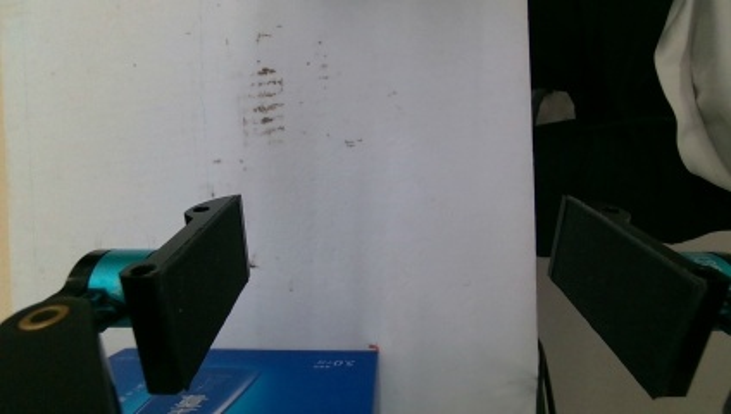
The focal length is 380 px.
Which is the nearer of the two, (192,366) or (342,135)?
(192,366)

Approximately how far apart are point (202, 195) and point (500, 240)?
0.277m

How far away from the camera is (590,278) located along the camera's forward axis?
8.9 centimetres

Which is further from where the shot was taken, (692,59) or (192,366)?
(692,59)

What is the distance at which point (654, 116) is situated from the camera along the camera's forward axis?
0.400 meters

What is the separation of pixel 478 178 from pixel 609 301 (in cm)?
26.0

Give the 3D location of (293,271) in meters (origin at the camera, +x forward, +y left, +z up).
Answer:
(0.345, 0.066, -0.059)

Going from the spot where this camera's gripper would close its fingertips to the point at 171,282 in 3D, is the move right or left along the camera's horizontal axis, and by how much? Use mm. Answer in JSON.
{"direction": "left", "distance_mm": 46}

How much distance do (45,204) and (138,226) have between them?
0.098 m

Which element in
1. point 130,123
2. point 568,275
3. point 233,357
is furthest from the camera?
point 130,123

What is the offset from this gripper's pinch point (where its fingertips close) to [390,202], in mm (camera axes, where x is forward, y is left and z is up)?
(226, -13, 12)

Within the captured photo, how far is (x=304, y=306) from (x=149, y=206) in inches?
6.93

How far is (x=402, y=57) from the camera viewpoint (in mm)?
338

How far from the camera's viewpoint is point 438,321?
0.337 meters

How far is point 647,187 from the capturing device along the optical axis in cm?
42.5

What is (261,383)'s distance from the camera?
0.923 ft

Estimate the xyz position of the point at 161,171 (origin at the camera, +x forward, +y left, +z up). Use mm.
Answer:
(353, 194, 34)

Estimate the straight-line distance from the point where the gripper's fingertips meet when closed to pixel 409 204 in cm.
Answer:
22.7

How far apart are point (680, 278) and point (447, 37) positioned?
31.7 centimetres

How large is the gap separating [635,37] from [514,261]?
302 mm

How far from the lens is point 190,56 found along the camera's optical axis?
0.351 m

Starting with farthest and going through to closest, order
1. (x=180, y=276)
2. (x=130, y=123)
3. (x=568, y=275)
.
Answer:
(x=130, y=123) > (x=568, y=275) > (x=180, y=276)

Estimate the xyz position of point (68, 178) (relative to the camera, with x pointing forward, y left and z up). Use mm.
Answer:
(360, 289, 28)

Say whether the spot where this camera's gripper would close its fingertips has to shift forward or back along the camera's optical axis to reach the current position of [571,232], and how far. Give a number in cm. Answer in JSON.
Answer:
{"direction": "back", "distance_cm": 1.7}

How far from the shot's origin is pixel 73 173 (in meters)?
0.359

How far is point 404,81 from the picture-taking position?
33.8 centimetres

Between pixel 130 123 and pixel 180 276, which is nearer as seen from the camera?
pixel 180 276
